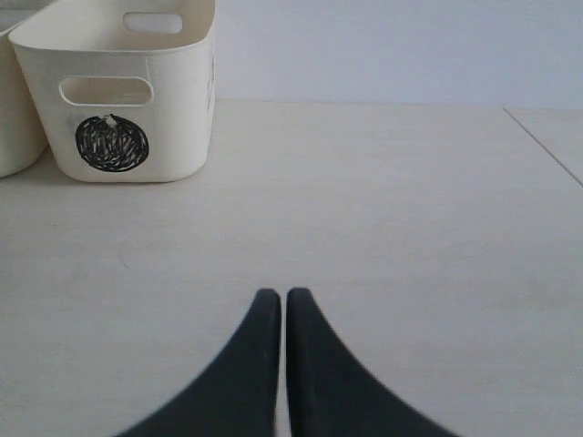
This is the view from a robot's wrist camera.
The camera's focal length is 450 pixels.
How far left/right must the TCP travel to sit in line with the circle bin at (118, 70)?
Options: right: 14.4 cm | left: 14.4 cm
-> left: 14.4 cm
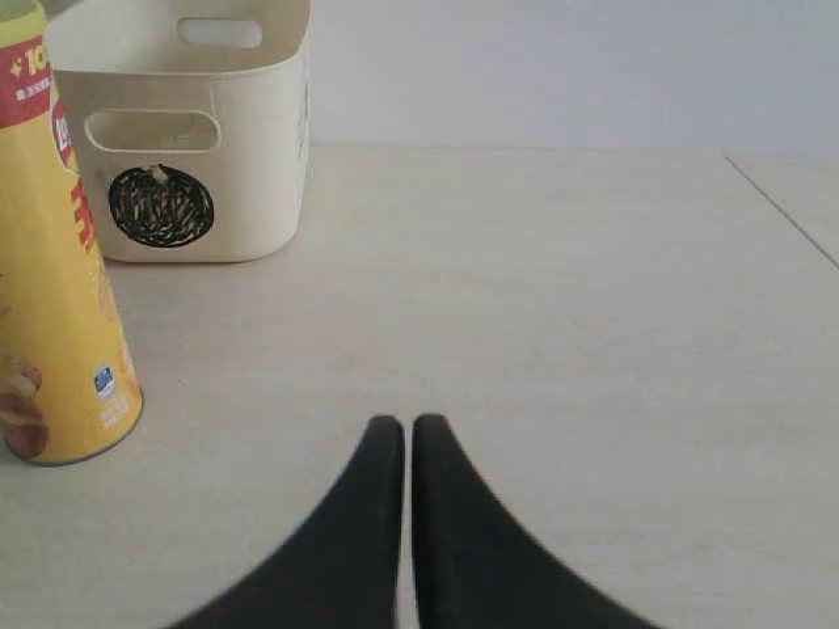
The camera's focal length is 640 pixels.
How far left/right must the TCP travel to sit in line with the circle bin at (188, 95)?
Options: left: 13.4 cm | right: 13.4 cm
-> left: 13.4 cm
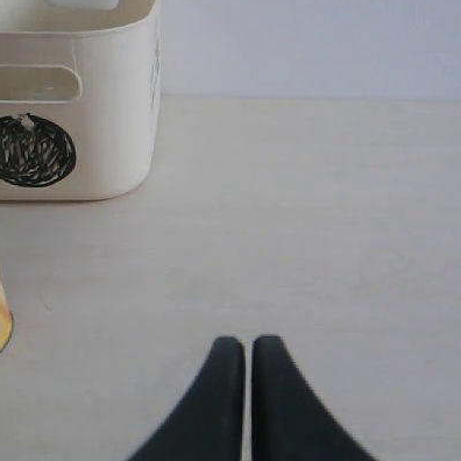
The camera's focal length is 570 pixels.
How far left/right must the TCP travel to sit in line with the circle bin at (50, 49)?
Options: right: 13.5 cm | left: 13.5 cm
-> left: 13.5 cm
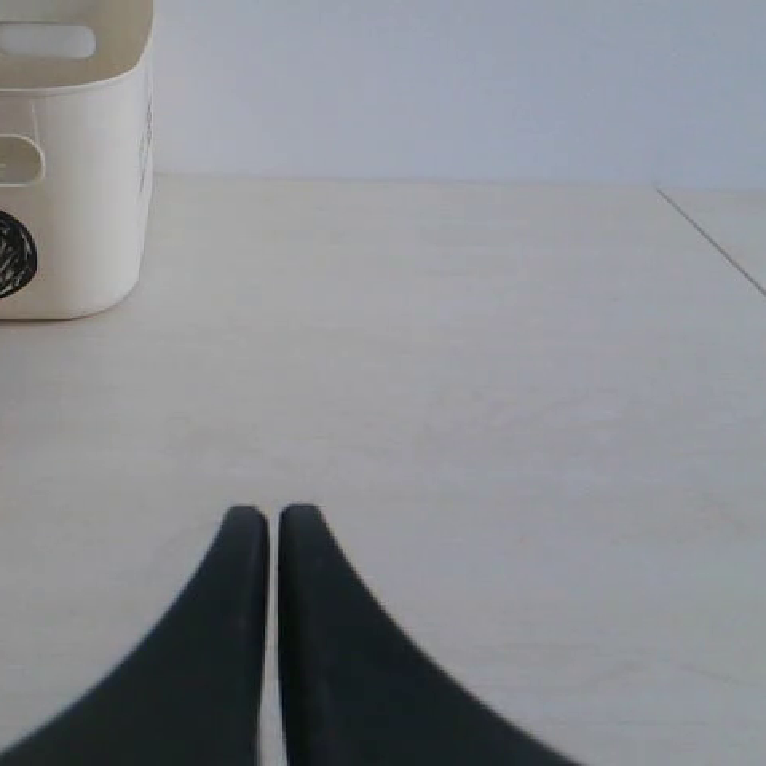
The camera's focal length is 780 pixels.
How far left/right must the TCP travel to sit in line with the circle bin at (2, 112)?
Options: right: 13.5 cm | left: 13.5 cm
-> left: 13.5 cm
